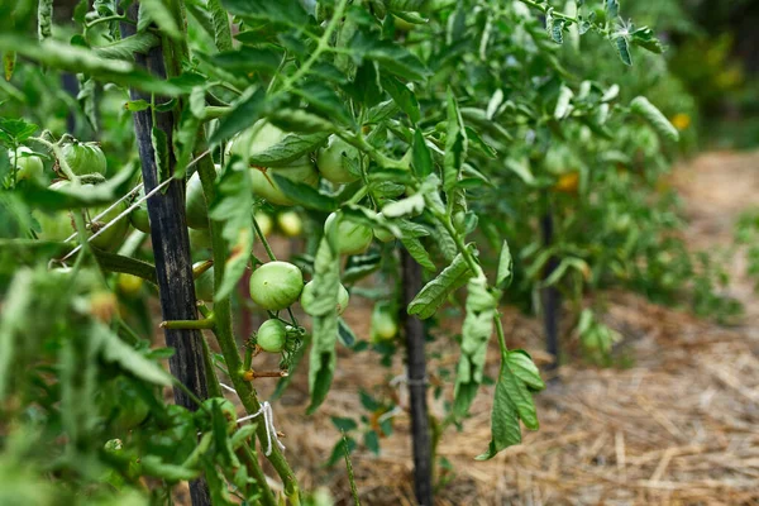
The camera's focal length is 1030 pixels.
The white string tie at pixel (127,210) appears at a camera distance of 103.8 centimeters.
The point at (396,94) appears at a camera distance of 98.1 centimeters.
The tomato leaf at pixel (324,320) appears at a camera distance of 86.2 centimeters.
The black wooden stake at pixel (550,292) appears at a camera distance of 255.7 centimeters.
The small green tomato at pixel (276,285) appears at a camera distance of 103.7 centimeters.
The green tomato at pixel (289,172) appears at a camera distance of 107.8 centimeters.
